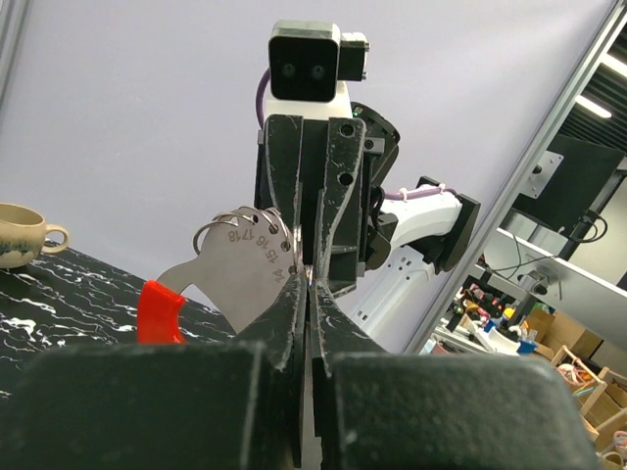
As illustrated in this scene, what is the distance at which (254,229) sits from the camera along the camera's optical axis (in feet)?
0.534

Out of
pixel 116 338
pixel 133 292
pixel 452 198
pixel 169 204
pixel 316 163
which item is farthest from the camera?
pixel 169 204

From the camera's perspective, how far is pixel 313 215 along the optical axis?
230 mm

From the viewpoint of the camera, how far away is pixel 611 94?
3.082m

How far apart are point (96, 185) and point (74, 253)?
14.7cm

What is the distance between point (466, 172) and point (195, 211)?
58.4cm

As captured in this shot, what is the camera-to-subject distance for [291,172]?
0.214m

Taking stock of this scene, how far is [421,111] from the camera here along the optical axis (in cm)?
77.5

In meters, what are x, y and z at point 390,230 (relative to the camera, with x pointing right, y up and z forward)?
(0.078, 0.008, 0.395)

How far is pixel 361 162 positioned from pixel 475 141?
26.40 inches

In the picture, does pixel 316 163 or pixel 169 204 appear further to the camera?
pixel 169 204

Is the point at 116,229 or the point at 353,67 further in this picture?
the point at 116,229

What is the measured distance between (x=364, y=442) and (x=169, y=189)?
842 mm

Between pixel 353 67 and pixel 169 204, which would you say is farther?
pixel 169 204

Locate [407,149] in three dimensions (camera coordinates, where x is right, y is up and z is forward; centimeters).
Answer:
(19.2, 18.6, 79.5)

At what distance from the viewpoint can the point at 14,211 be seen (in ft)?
2.120

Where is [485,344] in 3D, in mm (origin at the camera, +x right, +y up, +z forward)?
(629, -390, 1401)

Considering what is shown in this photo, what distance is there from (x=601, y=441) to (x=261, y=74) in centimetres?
331.9

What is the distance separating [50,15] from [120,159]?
11.30 inches

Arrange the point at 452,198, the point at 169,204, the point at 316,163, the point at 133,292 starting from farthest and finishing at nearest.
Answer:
the point at 169,204 → the point at 133,292 → the point at 452,198 → the point at 316,163

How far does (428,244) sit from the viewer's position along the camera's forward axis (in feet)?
1.864

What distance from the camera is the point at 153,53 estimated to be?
739 millimetres

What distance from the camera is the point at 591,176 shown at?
0.837 meters
